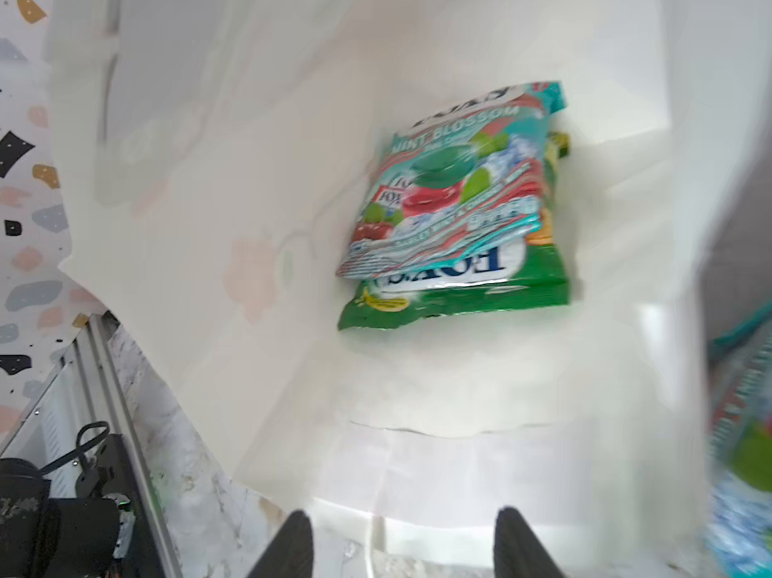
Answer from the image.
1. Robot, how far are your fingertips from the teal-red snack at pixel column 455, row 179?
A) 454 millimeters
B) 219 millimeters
B)
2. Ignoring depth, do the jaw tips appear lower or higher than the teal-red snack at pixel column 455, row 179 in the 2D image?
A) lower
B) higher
A)
